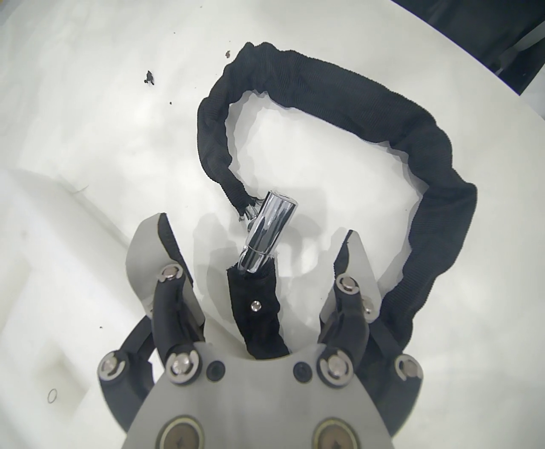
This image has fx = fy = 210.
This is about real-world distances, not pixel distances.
| the spot at pixel (208, 283) to the spot at pixel (433, 388) dist | 170 millimetres |
| camera-to-spot at pixel (433, 388) distance | 124 millimetres |
| range to the spot at pixel (208, 283) | 154 millimetres |
